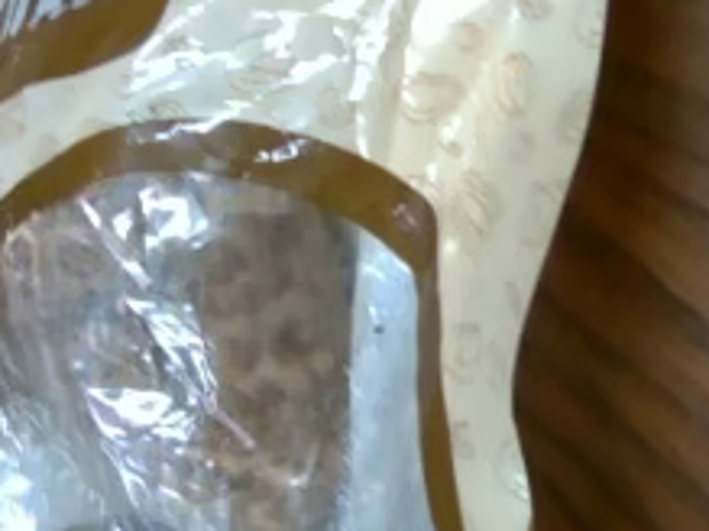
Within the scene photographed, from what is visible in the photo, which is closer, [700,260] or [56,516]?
[700,260]

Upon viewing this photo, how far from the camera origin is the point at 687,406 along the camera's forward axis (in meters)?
0.107

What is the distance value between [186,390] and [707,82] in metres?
0.064

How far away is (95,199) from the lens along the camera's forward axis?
0.391 feet

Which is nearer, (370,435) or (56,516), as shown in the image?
(370,435)

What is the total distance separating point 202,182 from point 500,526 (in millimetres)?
47

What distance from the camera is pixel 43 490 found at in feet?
0.444

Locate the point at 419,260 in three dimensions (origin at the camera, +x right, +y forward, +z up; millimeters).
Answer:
(6, 99, 0)

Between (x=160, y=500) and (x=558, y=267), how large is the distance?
0.054 metres

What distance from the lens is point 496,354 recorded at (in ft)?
0.303

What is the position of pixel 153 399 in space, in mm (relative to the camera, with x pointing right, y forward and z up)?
(-23, 121, -16)

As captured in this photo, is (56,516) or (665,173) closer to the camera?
(665,173)

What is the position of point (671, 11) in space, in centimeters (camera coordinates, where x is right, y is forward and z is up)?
(3.1, 10.4, 2.5)

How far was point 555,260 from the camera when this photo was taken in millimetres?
116

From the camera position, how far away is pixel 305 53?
0.344ft

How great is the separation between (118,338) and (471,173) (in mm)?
49

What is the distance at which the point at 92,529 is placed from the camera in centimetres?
13.1

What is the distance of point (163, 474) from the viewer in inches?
4.87

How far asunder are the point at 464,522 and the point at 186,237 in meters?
0.043

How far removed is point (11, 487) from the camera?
0.140 meters
